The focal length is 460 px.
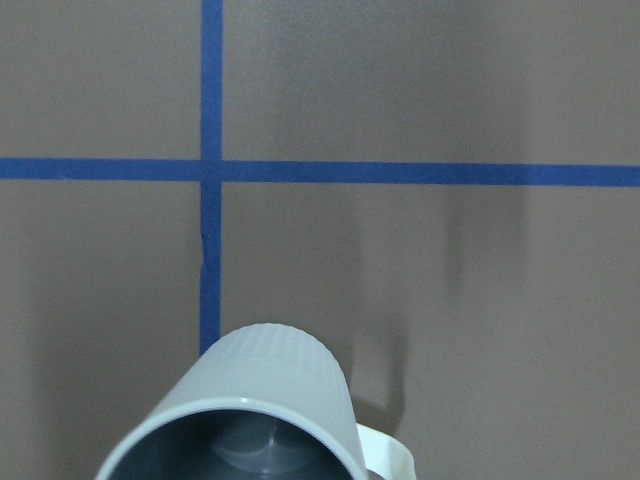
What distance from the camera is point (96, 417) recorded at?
0.743 feet

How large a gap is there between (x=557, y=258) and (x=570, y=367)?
5.4 cm

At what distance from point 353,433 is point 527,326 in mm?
118

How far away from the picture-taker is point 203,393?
13.4 centimetres

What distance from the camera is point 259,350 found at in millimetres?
174

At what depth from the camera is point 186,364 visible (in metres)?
0.225

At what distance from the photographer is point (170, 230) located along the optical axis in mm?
220

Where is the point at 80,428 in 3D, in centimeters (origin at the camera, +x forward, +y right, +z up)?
(22.7, -11.8, -9.3)

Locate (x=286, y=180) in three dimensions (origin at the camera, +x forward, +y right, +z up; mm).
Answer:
(219, -16, 27)

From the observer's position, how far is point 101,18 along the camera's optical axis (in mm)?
214

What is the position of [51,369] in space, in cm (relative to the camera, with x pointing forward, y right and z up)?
(22.5, -13.1, -6.4)

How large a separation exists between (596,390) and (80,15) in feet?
0.998

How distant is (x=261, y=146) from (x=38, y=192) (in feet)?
0.355

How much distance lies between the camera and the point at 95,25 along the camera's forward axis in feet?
0.702

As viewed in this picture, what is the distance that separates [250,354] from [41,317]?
0.400 feet

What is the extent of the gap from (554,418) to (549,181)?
11.6 cm

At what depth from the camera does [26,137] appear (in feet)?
0.713

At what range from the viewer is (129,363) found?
0.225m
